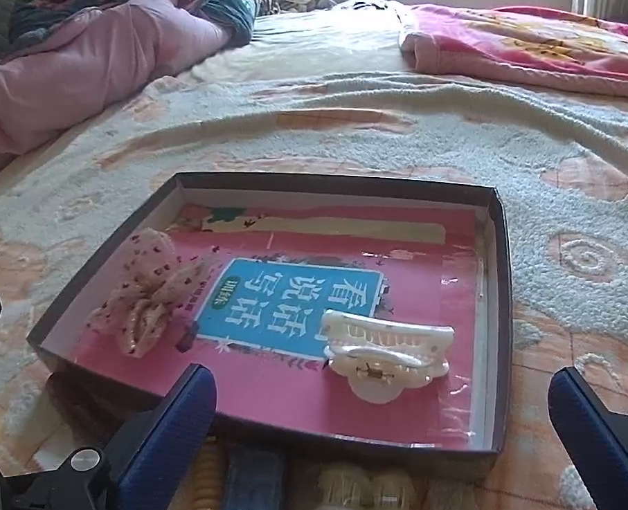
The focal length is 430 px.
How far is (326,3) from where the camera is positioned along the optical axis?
217.5 cm

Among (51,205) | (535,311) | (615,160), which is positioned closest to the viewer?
(535,311)

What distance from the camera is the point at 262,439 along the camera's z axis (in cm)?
19.1

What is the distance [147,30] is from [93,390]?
0.851m

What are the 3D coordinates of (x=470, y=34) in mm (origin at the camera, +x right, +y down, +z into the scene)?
(359, -537, 876)

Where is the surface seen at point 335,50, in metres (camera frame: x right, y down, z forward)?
(0.036, -0.470, 0.900)

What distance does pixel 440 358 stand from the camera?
0.716ft

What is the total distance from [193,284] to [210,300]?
26mm

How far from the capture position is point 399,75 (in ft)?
2.039

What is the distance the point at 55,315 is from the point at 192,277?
0.114 m

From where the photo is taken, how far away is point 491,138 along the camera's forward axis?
465mm

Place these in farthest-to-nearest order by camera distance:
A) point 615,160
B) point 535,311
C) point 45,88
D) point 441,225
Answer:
point 45,88 > point 615,160 > point 441,225 > point 535,311

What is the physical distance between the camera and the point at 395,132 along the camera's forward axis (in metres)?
0.500

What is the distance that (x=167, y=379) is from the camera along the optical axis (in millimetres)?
255

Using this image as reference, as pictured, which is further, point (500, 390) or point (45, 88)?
point (45, 88)

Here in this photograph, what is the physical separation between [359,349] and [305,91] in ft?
1.751

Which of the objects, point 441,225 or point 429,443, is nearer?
point 429,443

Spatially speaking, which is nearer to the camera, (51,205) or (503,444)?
(503,444)

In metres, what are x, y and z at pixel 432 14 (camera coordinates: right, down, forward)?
(0.366, -0.804, 1.215)

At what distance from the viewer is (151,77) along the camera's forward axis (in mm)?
893

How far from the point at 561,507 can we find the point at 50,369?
32.9 centimetres

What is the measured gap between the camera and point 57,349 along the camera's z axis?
0.879ft

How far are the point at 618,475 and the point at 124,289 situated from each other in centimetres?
30.1
